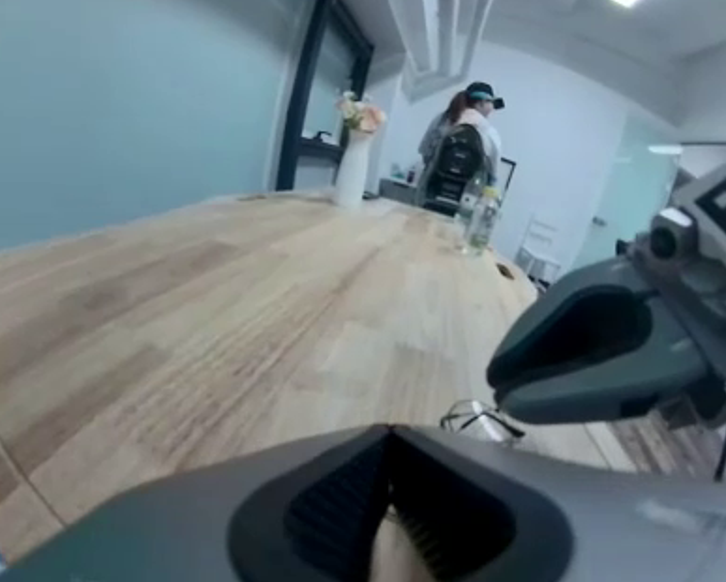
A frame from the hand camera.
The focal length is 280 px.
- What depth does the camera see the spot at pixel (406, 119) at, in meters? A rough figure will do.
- About 2.99 meters.
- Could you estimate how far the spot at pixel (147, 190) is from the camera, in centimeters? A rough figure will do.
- About 80 centimeters from the camera.
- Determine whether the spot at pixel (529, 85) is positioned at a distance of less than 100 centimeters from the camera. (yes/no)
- No
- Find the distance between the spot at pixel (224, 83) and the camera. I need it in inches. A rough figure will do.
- Close to 36 inches.
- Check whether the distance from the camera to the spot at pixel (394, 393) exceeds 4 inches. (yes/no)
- Yes
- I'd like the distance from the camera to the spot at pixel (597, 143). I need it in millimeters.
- I'd estimate 2473 millimeters.
